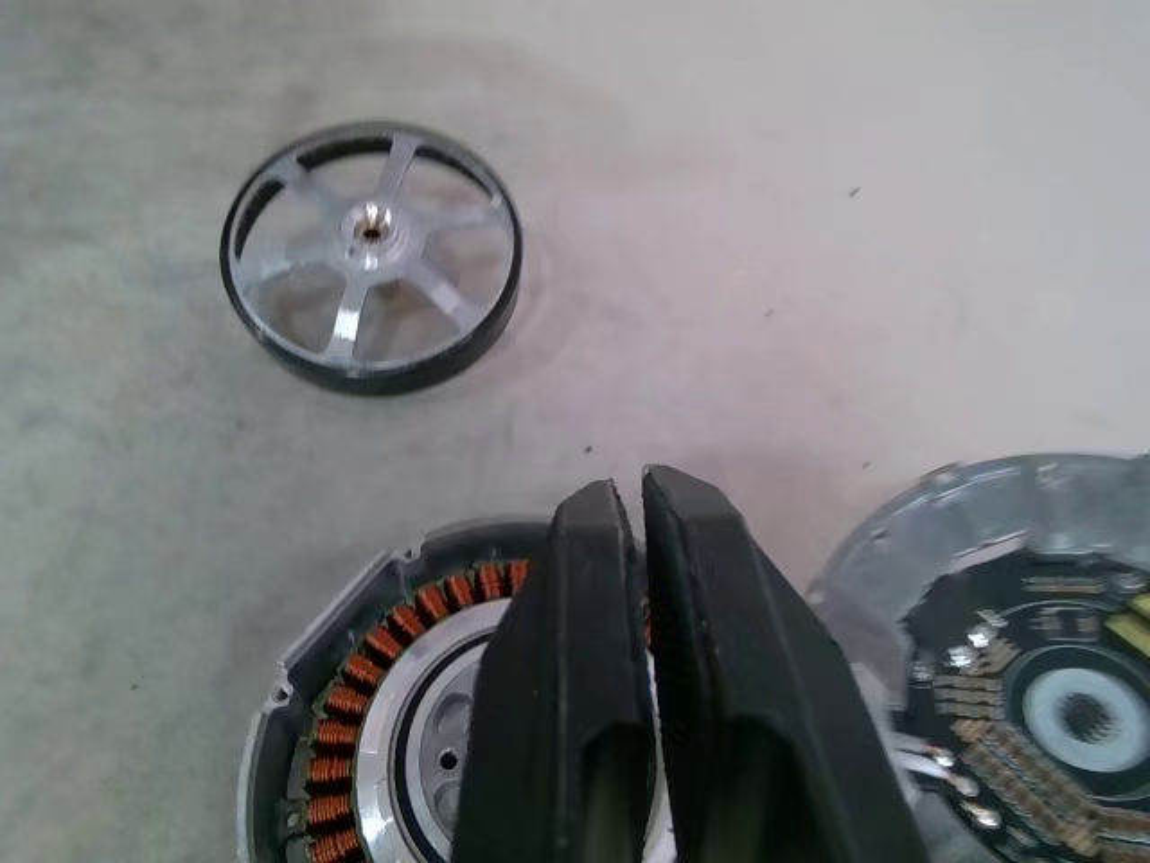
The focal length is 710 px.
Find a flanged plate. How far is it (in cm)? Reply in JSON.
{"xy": [372, 238], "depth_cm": 20.1}
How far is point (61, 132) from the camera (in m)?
0.24
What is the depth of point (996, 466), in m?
0.13
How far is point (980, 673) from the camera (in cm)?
11.9
